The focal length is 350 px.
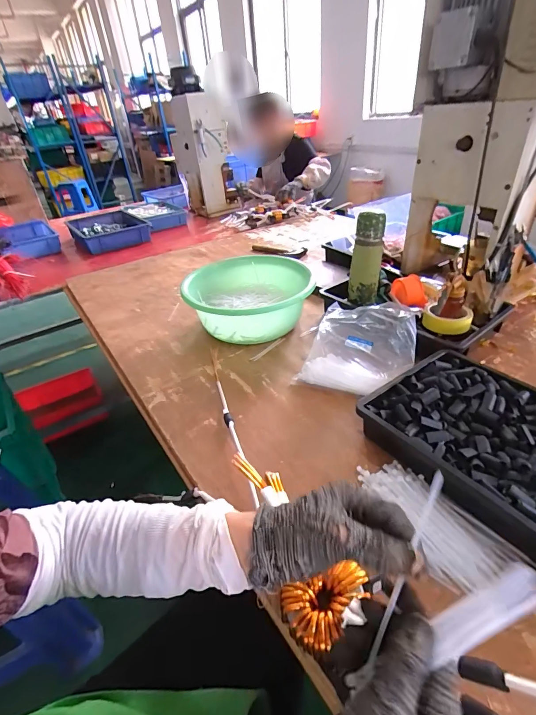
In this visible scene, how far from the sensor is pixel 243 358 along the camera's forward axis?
78.1cm

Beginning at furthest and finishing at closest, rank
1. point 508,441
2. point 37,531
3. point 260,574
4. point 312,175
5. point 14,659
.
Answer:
point 312,175 → point 14,659 → point 508,441 → point 37,531 → point 260,574

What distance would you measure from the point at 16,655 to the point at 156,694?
66.0 cm

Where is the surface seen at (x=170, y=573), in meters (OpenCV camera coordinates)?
(-0.082, 0.182, 0.299)

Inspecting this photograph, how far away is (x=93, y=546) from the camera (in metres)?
0.32

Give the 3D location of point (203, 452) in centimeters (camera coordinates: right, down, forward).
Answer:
(-10.4, 15.3, 56.9)

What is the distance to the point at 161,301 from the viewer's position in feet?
3.38

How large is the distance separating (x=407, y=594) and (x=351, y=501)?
0.234 feet

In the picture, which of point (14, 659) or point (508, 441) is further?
point (14, 659)

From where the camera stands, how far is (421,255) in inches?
39.06

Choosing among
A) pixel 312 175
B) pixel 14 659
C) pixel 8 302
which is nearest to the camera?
pixel 14 659

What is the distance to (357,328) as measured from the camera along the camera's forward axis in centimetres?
73.8

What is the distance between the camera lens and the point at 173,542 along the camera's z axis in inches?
11.83

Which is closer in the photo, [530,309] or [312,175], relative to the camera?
[530,309]

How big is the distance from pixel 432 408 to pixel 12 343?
7.979ft

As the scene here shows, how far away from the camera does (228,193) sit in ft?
6.32

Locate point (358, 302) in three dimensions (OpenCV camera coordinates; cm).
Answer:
(21.3, -12.9, 83.4)

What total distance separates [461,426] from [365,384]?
0.18 m

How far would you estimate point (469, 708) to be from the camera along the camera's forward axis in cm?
25.9

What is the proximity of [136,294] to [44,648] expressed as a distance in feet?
3.06

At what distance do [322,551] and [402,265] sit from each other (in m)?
0.91

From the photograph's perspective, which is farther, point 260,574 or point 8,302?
point 8,302

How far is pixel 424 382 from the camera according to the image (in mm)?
585
